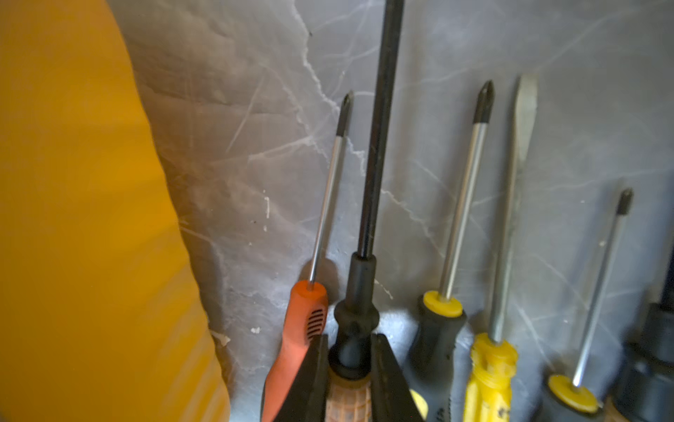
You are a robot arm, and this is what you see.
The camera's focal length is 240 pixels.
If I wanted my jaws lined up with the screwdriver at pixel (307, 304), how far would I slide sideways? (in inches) left by 0.5 in
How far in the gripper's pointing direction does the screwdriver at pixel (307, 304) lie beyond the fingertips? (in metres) 0.006 m
